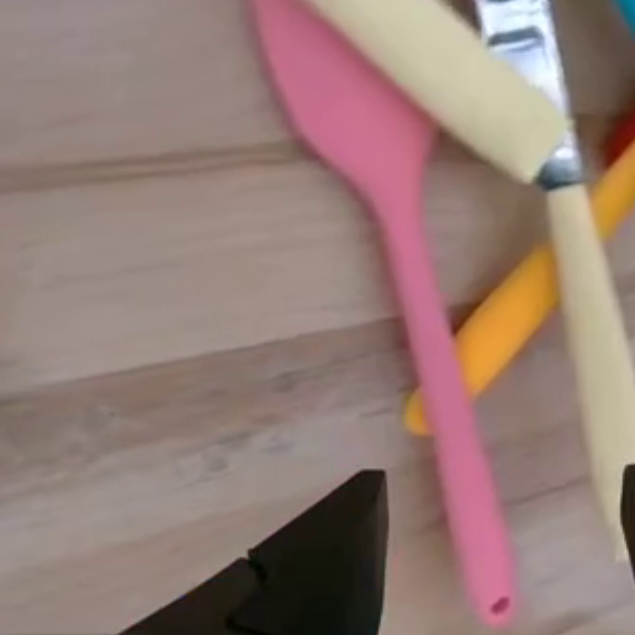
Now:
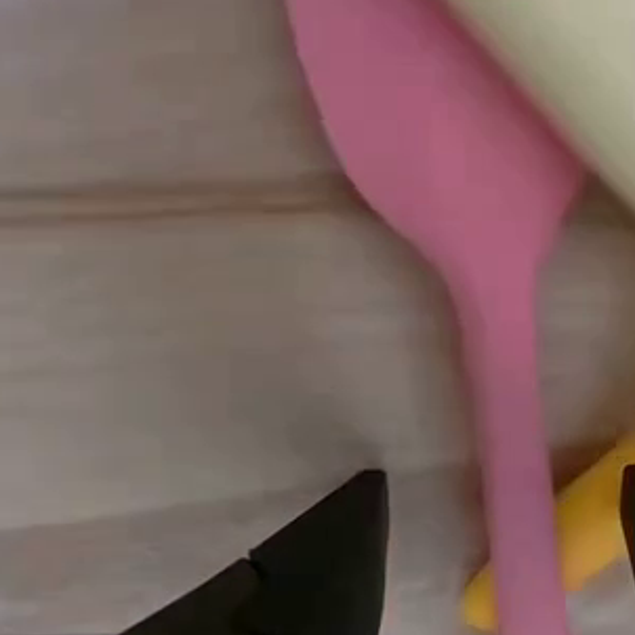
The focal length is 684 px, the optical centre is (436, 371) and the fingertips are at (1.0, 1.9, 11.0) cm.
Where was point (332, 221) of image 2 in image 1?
[299, 167]
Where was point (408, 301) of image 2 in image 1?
[347, 214]
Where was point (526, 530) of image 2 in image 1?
[439, 365]
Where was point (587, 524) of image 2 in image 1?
[474, 355]
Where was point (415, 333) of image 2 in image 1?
[353, 235]
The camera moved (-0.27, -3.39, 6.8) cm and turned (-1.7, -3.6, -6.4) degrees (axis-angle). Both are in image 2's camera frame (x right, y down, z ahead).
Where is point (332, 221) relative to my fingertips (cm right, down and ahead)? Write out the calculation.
Match in image 1: (299, 167)
Lens distortion: small
Corrected for the turn = (299, 167) rotated by (1.7, 3.6, 6.4) degrees = (367, 135)
Disparity in y = 135 - 221 = -86 px
Pixels from centre = 135 - 371 = -236 px
Depth = (focal length * move down - pixels from centre * move ahead) / disparity = (684 * (-3.39) - (-236) * 6.8) / (-86) = (-2318.76 - (-1604.8)) / (-86) = -713.96 / (-86) = 8.3 cm
Right of the camera = (x - centre x) * depth / focal length = (332 - 436) * 8.3 / 684 = -1.3 cm
Down from the camera = (y - centre y) * depth / focal length = (221 - 371) * 8.3 / 684 = -1.8 cm
Offset = (right, down, depth) - fingertips = (-1.3, -1.8, 8.3) - (1.0, 1.9, 11.0) = (-2.3, -3.7, -2.7) cm
Is that point where the fingertips would close? no
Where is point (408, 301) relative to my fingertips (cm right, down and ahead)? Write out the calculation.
Match in image 1: (347, 214)
Lens distortion: small
Corrected for the turn = (347, 214) rotated by (1.7, 3.6, 6.4) degrees = (409, 187)
Disparity in y = 187 - 301 = -114 px
Pixels from centre = 187 - 371 = -184 px
Depth = (focal length * move down - pixels from centre * move ahead) / disparity = (684 * (-3.39) - (-184) * 6.8) / (-114) = (-2318.76 - (-1251.2)) / (-114) = -1067.56 / (-114) = 9.4 cm
Right of the camera = (x - centre x) * depth / focal length = (408 - 436) * 9.4 / 684 = -0.4 cm
Down from the camera = (y - centre y) * depth / focal length = (301 - 371) * 9.4 / 684 = -1.0 cm
Offset = (right, down, depth) - fingertips = (-0.4, -1.0, 9.4) - (1.0, 1.9, 11.0) = (-1.4, -2.9, -1.6) cm
Is that point where the fingertips would close? no
